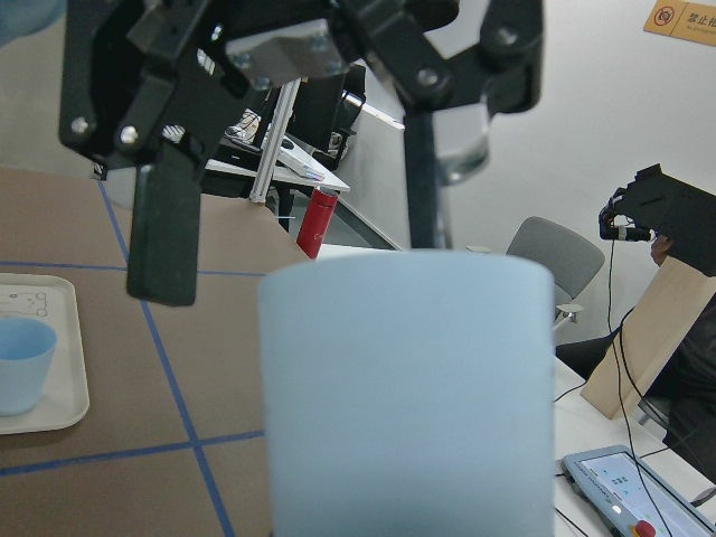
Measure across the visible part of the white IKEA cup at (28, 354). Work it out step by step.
True size ≈ 9.7 cm
Edges: (28, 319), (28, 410)
Size in the image = 410 - 319 = 91 px
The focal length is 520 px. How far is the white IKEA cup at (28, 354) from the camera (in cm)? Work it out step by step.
Distance from the camera = focal length · true size / size in the image = 520 · 9.7 / 91 = 55.4 cm
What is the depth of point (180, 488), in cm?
54.3
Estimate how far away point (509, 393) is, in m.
0.120
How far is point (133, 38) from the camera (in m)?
0.160
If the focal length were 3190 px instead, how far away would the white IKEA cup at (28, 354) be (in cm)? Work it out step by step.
Distance from the camera = focal length · true size / size in the image = 3190 · 9.7 / 91 = 340.0 cm
